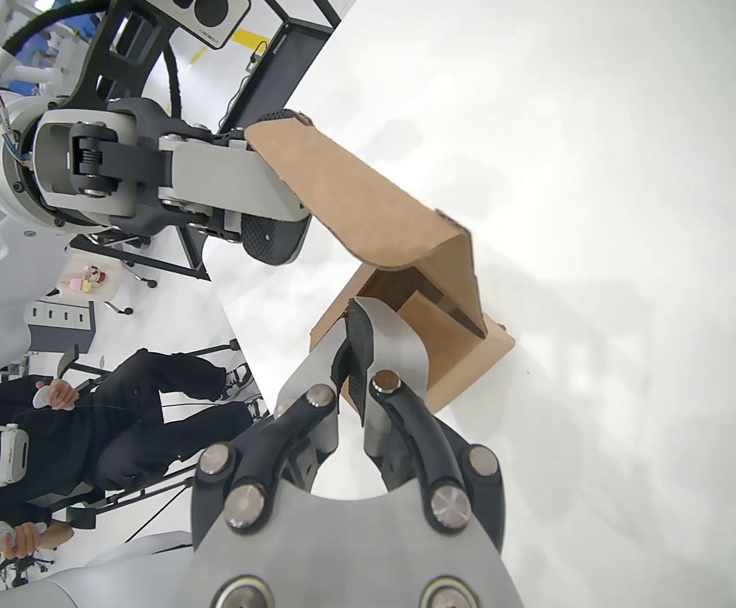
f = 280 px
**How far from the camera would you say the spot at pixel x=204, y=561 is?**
Depth: 51mm.

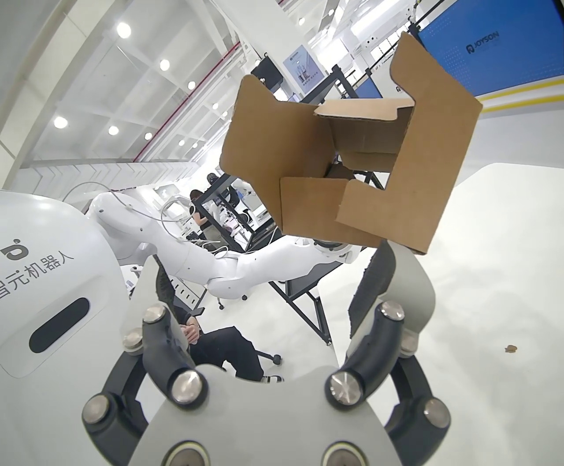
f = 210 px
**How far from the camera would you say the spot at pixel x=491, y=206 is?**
Depth: 428mm.

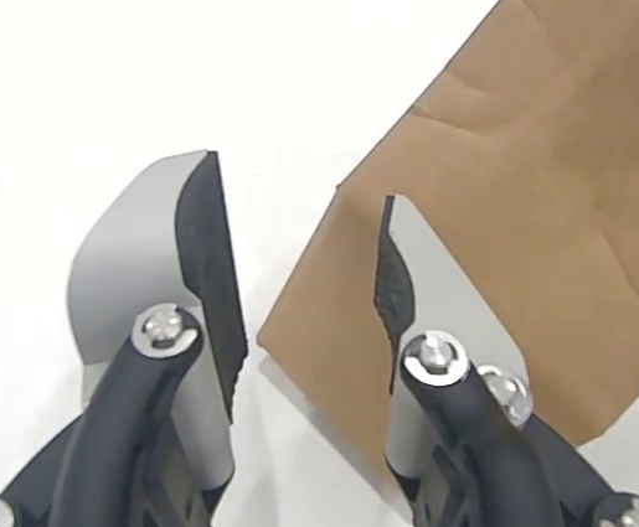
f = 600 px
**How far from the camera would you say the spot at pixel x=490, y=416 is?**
Depth: 80mm.

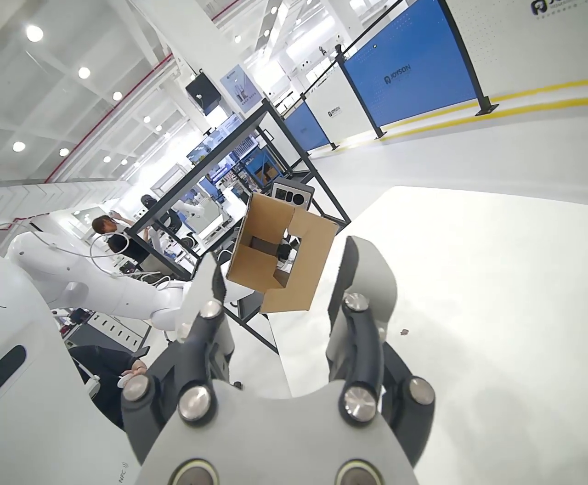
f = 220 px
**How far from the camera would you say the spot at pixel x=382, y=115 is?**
Depth: 2290mm.

